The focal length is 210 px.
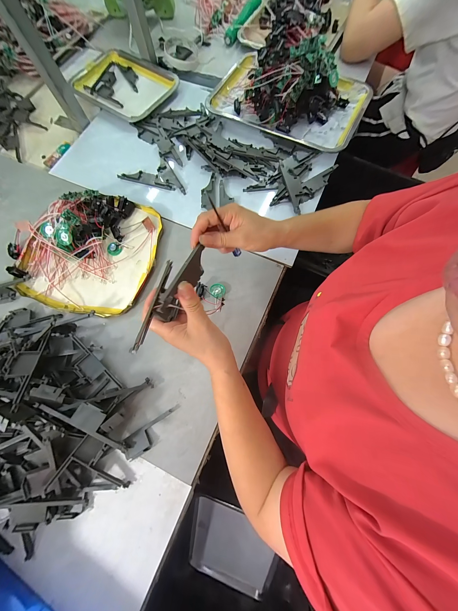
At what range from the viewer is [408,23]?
522 millimetres

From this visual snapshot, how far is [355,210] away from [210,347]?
1.038 feet

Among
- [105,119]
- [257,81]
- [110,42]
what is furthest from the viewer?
[110,42]

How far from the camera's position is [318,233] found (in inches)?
13.05

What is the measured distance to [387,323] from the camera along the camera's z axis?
20.7 centimetres

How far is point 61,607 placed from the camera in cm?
29.4

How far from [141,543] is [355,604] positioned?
0.300 meters

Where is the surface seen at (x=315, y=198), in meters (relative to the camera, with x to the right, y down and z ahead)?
(0.184, -0.228, 0.456)

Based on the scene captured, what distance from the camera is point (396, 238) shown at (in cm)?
21.9

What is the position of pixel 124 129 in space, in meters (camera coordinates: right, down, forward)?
(-0.257, -0.431, 0.526)

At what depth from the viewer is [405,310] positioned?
19.5cm

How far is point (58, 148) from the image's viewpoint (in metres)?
0.520

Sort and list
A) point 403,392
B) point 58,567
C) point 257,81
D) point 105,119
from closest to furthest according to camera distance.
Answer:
point 403,392 → point 58,567 → point 257,81 → point 105,119

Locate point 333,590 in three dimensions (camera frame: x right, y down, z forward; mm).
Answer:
(81, 222, 167)

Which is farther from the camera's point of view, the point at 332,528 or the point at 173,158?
the point at 173,158

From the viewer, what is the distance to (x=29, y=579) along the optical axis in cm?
29.7

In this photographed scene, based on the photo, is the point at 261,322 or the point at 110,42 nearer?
the point at 261,322

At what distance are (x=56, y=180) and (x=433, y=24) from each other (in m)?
0.981

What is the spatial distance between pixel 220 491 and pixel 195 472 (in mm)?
340

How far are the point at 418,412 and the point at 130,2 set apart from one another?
89.6 cm

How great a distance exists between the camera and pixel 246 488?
10.39 inches

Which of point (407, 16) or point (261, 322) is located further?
point (407, 16)

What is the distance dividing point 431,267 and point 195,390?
0.341 meters
